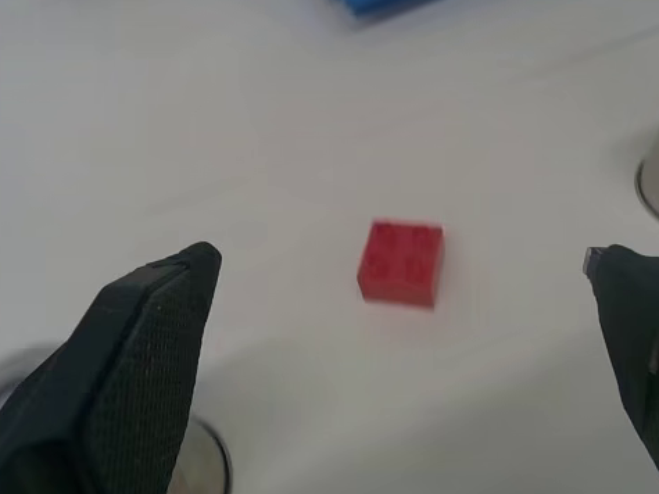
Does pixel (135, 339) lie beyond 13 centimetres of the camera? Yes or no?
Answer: No.
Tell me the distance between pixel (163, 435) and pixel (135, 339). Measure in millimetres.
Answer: 16 millimetres.
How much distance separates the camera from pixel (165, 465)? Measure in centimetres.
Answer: 7.8 centimetres.
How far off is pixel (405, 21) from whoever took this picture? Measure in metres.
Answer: 0.362 metres.
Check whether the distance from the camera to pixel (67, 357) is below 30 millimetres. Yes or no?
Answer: No.
